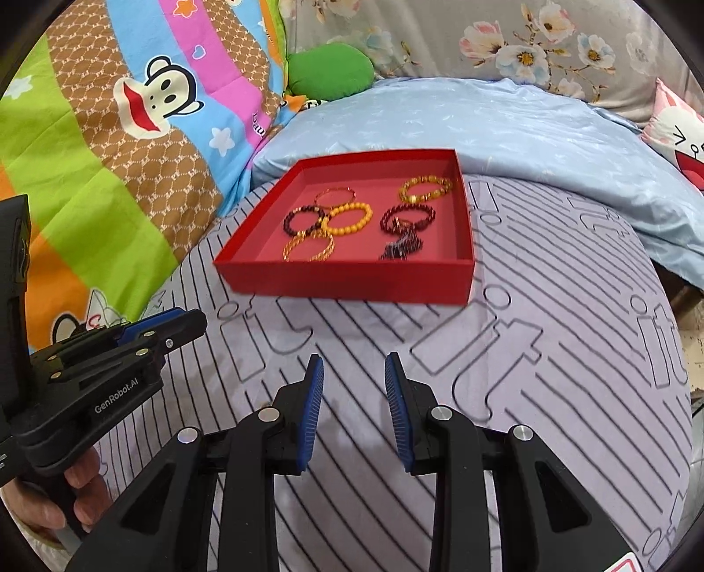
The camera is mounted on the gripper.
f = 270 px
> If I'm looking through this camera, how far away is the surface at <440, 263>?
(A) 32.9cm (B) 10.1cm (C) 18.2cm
C
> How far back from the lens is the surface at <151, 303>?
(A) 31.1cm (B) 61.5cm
A
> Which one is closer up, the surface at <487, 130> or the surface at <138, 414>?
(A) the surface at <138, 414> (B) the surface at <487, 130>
A
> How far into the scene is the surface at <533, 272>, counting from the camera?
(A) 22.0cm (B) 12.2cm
A
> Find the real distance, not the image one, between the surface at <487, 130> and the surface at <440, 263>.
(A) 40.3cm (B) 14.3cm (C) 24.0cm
A
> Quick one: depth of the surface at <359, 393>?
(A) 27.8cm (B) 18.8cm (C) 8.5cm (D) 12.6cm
B
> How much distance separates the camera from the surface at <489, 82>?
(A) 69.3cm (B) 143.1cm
A
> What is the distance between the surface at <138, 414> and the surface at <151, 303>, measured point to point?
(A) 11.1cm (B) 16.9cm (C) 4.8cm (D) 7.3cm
B
